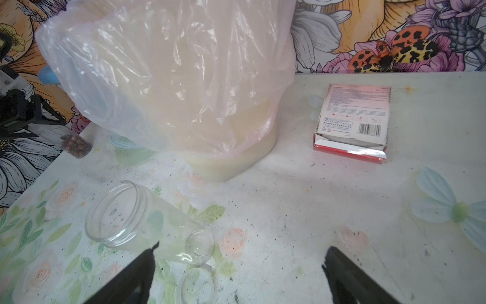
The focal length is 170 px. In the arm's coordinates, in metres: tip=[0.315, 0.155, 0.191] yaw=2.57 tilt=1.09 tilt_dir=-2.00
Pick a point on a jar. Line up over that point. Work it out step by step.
Jar: pixel (132, 220)
Where the gripper would land: (272, 274)
Offset right in the picture ≈ -0.095 m
Offset up in the picture ≈ 0.028 m
Picture right, in the arm's axes = (cos(yaw), sin(yaw)) = (cos(2.57), sin(2.57)) = (-0.841, 0.541)
Picture up, in the arm's axes = (-sin(yaw), cos(yaw)) = (-0.541, -0.841)
Move = offset right × picture right + offset up × picture up = -0.095 × (-0.841, 0.541) + 0.028 × (-0.541, -0.841) = (0.065, -0.075) m
Target = tip + move = (0.315, 0.155) + (0.065, -0.075) = (0.380, 0.080) m
Length of the move = √(0.065² + (-0.075)²) = 0.099 m
Lined up to begin with (within 0.02 m)? 0.099 ≥ 0.02, so no
